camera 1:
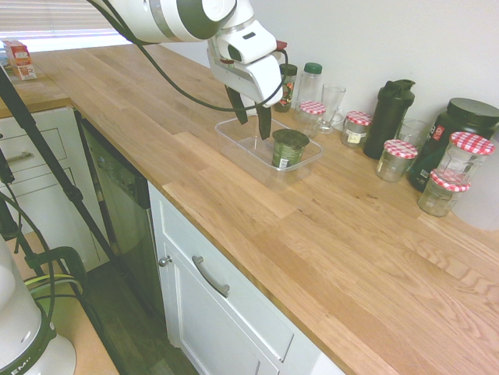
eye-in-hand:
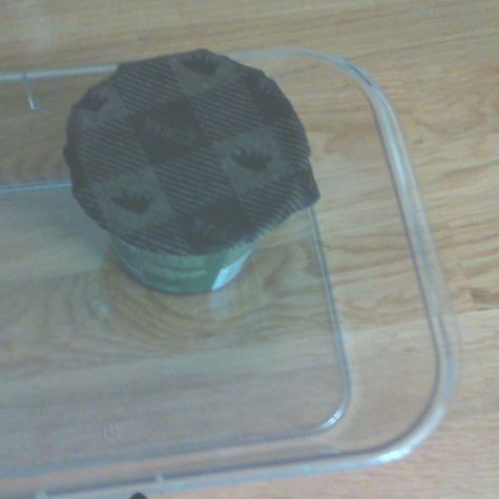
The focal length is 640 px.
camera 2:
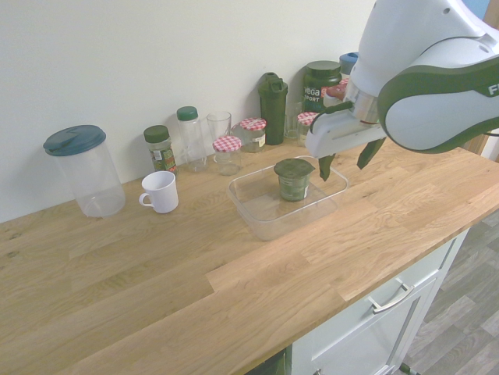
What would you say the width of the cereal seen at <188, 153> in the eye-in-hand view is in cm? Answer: 9.2 centimeters
